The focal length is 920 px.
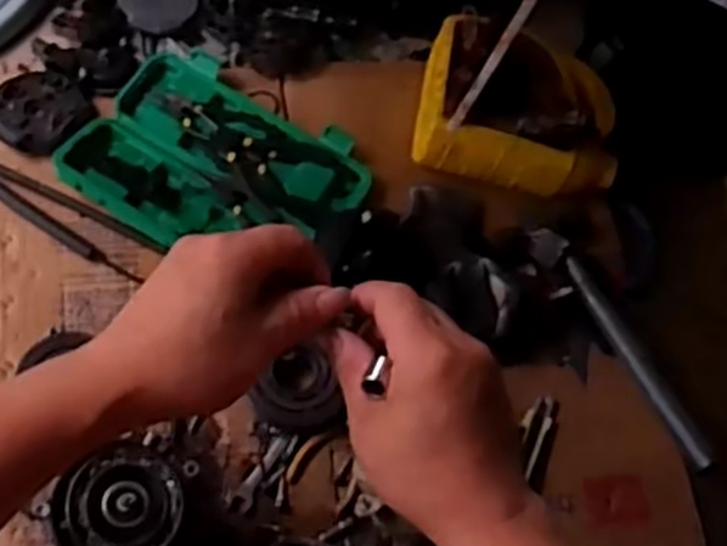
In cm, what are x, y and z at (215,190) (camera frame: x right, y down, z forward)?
(-15.9, -8.9, 98.9)

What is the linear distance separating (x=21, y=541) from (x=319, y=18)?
0.687m

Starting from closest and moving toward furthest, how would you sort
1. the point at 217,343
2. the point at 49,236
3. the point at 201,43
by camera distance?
the point at 217,343 < the point at 49,236 < the point at 201,43

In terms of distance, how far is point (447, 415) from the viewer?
41.5 centimetres

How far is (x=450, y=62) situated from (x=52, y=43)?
18.07 inches

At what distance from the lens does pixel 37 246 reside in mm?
962

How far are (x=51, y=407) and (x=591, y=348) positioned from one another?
76.0cm

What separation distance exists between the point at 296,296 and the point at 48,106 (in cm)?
68.7

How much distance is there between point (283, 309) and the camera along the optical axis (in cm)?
43.8

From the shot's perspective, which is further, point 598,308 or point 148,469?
point 598,308

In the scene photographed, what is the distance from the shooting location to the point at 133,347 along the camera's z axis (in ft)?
1.295

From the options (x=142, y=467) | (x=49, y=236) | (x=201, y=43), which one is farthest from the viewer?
(x=201, y=43)

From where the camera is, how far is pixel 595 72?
1.105 metres

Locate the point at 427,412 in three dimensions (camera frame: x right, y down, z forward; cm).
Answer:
(2.8, 6.2, 41.6)

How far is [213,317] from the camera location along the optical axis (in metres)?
0.405

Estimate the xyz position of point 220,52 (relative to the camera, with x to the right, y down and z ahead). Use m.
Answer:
(-0.170, -0.261, 1.088)

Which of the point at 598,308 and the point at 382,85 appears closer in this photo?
the point at 598,308

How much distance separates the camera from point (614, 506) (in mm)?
969

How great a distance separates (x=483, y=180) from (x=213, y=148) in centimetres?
30.8

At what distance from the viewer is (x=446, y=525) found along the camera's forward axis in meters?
0.414

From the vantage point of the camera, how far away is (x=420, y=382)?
1.374 feet

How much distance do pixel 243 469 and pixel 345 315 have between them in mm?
489

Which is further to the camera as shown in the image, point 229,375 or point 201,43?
point 201,43
